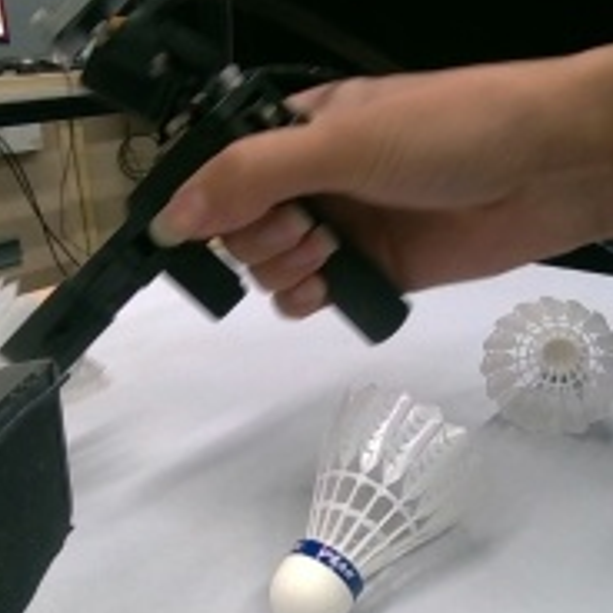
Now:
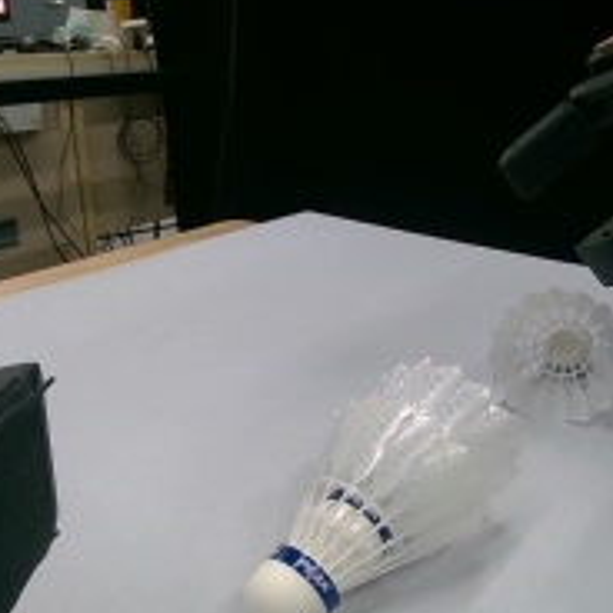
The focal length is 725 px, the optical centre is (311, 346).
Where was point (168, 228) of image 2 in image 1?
hidden
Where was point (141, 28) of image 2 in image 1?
hidden
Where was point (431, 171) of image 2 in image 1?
hidden
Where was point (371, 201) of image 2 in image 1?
hidden
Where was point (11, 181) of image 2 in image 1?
[13, 201]
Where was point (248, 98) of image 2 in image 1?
hidden
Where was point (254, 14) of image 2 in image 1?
[250, 29]
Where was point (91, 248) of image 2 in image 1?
hidden
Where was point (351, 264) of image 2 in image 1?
hidden
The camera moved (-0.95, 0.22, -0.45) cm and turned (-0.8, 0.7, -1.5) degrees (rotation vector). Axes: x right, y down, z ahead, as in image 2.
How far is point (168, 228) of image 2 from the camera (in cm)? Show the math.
In image 1: hidden, so can't triangulate
Depth by eye ≈ 190.8 cm
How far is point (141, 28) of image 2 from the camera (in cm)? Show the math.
In image 1: hidden, so can't triangulate
Depth by eye ≈ 173.8 cm
